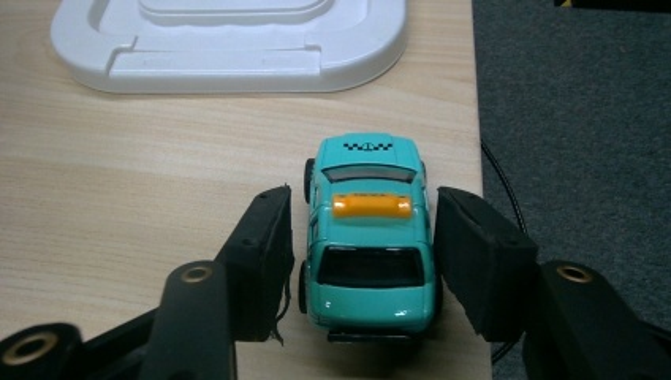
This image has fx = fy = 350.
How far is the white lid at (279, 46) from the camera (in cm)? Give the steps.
Actual size ≈ 15.6 cm
Endpoints: (53, 46), (404, 46)
Size in pixels = 404 - 53 = 351 px
Depth = focal length · actual size / size in pixels = 350 · 15.6 / 351 = 15.6 cm
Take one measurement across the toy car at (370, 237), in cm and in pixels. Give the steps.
Actual size ≈ 5.8 cm
Endpoints: (370, 133), (370, 341)
Size in pixels = 341 - 133 = 208 px
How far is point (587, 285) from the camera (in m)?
0.061
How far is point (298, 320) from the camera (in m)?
0.108
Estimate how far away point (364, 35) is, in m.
0.149
